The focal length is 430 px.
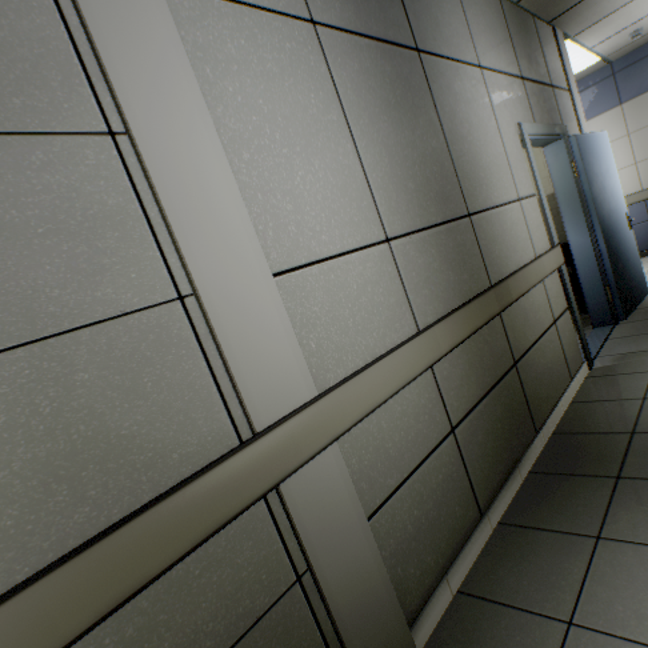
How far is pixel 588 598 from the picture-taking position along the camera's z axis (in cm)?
160

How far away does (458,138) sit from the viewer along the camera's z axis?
109 inches

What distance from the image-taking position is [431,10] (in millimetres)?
2839

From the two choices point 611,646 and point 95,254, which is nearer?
point 95,254

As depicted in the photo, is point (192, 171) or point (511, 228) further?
point (511, 228)

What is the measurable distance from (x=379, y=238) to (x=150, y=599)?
5.30 feet

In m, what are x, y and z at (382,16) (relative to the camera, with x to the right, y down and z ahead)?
(0.32, -1.65, 2.40)

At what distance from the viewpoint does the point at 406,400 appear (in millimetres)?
1917

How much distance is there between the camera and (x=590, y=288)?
4645 millimetres

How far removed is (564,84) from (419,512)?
5178 mm

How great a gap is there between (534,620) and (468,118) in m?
2.89

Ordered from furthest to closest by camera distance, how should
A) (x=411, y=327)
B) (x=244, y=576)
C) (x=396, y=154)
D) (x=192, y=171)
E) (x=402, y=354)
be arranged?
(x=396, y=154)
(x=411, y=327)
(x=402, y=354)
(x=192, y=171)
(x=244, y=576)

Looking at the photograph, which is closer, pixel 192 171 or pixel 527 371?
pixel 192 171

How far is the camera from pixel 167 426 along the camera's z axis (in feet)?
3.86

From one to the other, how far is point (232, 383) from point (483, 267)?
77.0 inches

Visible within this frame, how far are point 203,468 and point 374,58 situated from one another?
215cm

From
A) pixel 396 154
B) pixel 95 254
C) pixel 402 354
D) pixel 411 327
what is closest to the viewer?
pixel 95 254

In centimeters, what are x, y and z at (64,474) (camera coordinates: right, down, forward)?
(-61, 35, 99)

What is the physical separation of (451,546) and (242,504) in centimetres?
122

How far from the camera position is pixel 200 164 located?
1.39 metres

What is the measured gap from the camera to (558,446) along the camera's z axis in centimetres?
273

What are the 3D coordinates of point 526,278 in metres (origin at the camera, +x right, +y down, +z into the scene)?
(1.43, -0.32, 3.01)

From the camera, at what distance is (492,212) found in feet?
9.64
